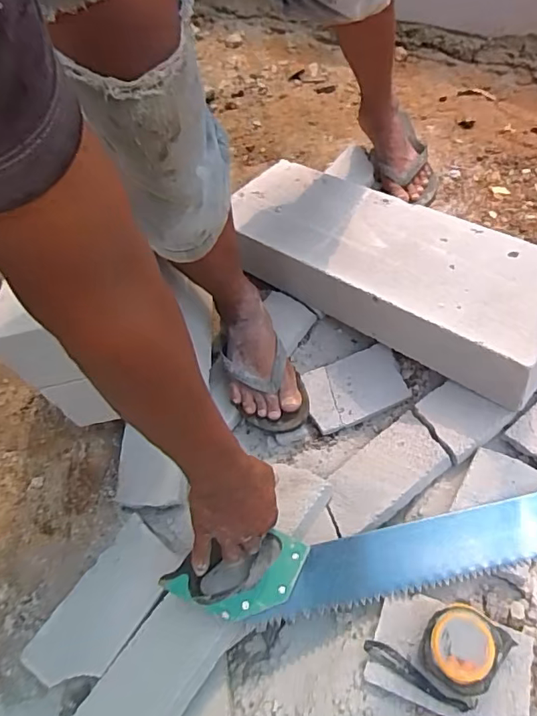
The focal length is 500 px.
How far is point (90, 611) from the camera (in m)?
0.607
